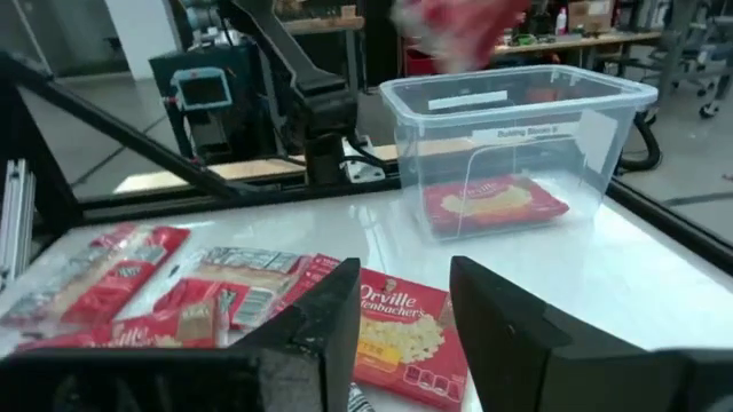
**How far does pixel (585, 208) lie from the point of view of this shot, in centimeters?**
roughly 41.7 cm

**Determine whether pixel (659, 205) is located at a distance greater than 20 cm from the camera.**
yes

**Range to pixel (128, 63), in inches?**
roughly 173.6 in

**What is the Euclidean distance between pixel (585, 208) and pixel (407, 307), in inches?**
roughly 10.1 in

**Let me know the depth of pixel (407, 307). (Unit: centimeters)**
roughly 30.3 cm

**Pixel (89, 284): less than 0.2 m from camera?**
no

